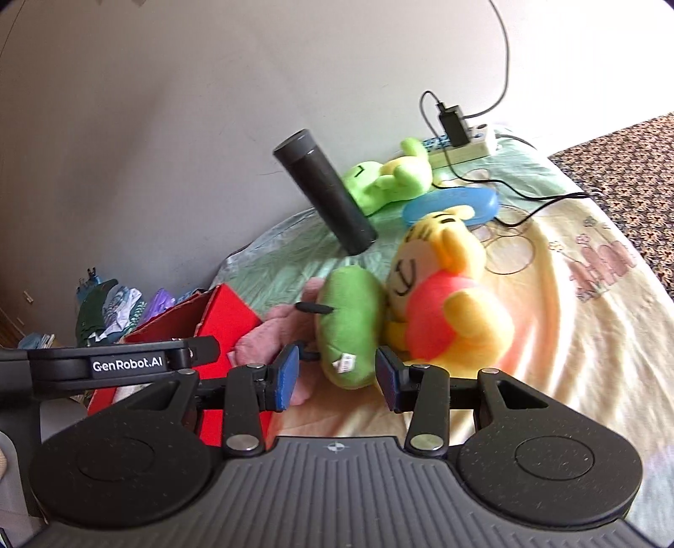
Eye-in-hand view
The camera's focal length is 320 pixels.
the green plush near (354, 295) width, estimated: 0.063 m.
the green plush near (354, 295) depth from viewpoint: 0.296 m.
